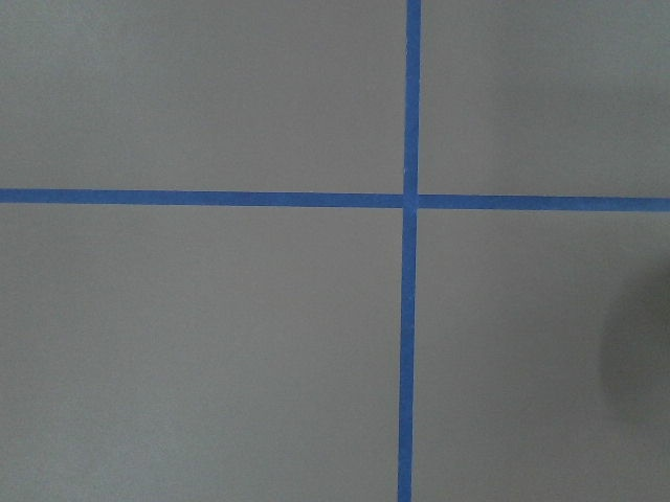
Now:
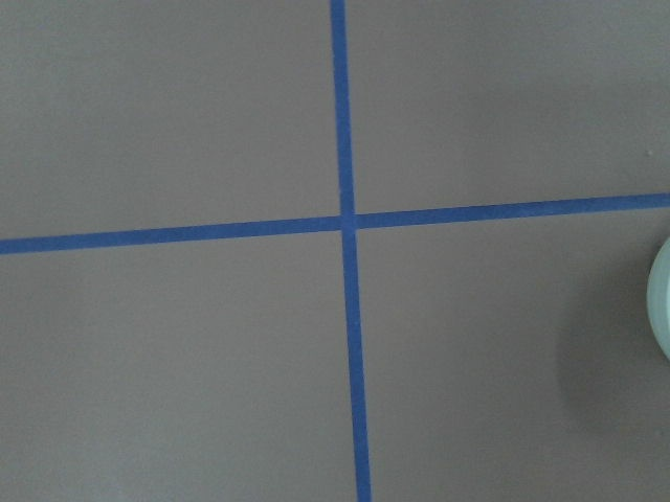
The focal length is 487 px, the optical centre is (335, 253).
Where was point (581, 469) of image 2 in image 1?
[641, 437]
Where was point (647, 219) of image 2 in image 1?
out of view
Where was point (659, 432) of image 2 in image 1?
out of view
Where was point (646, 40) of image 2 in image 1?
out of view
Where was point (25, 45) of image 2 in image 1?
out of view
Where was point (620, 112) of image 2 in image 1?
out of view
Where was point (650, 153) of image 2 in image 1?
out of view
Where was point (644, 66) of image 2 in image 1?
out of view
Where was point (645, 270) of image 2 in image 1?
out of view
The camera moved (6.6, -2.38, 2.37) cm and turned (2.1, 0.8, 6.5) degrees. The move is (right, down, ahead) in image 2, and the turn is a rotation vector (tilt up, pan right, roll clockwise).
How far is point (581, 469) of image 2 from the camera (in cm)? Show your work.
Same point in image 1: (641, 437)
Lens distortion: small
Corrected for the turn = (641, 437) rotated by (-2.1, -0.8, -6.5) degrees = (655, 420)
Disparity in x = 655 - 581 = 74 px
Pixels from centre = 655 - 335 = 320 px
Depth = (focal length * move right - pixels from centre * move ahead) / disparity = (487 * 6.6 - 320 * 2.37) / 74 = (3214.2 - 758.4) / 74 = 2455.8 / 74 = 33.2 cm
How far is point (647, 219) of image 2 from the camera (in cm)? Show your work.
Same point in image 1: out of view, so can't triangulate
Depth by eye ~ 32.2 cm
